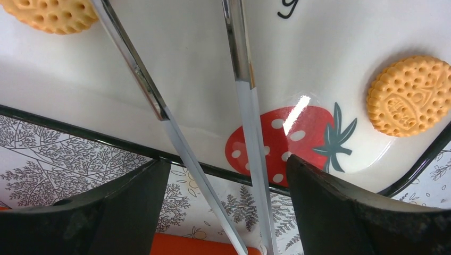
- From the camera's perspective, if the gripper moves sideways to knock the fish cookie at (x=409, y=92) aside, is the gripper side farthest from the fish cookie its left or right?
- left
- Say someone nudges the fish cookie straight toward the middle of the picture. Would it slide right or left?
- left
